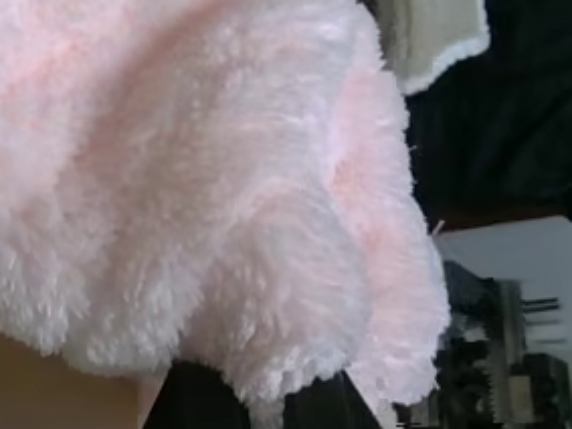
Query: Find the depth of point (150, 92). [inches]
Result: Its depth is about 4.3 in.
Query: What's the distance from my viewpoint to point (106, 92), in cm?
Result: Point (106, 92) sits about 10.7 cm away.
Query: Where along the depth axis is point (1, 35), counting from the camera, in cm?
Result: 9.7 cm from the camera.
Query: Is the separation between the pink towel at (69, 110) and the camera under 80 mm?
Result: No.
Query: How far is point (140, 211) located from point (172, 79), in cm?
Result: Estimated: 2.1 cm.
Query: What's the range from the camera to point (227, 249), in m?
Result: Approximately 0.097 m.
